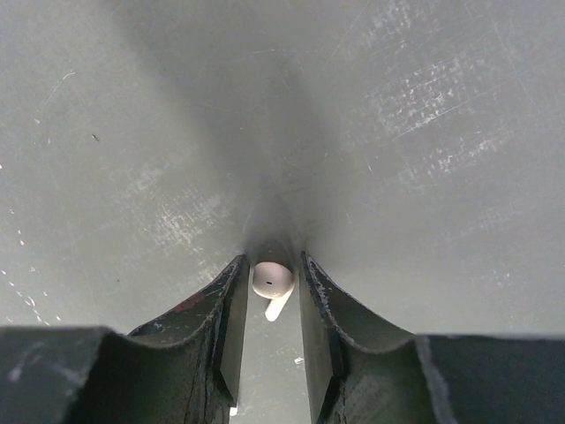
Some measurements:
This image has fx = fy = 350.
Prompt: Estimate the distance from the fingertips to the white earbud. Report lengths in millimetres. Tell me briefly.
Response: About 8 mm.

